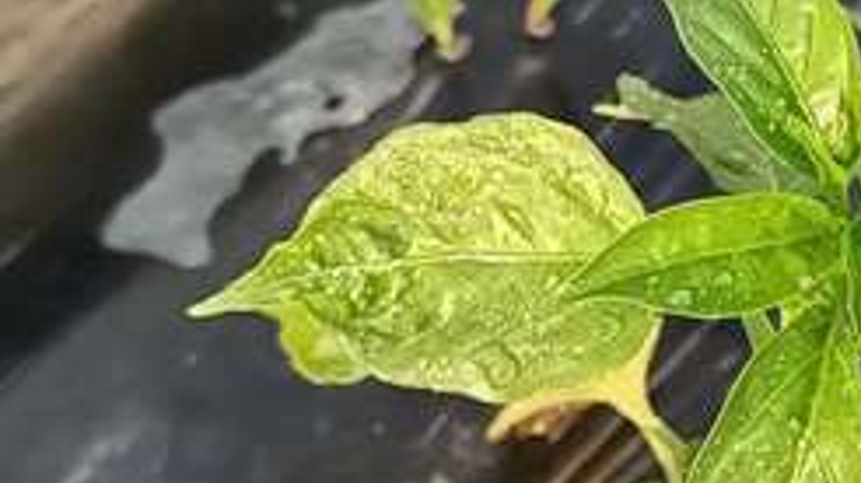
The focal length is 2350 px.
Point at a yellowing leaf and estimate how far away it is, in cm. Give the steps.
Location: (453, 264)
Endpoints: (190, 309), (638, 218)
Size in pixels = sqrt((638 - 190)^2 + (309 - 218)^2) = 457 px
True size ≈ 6.3 cm
Depth = focal length * true size / size in pixels = 2350 * 6.3 / 457 = 32.4 cm
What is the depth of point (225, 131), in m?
0.507
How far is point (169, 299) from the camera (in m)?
0.485
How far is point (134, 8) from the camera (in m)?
0.530
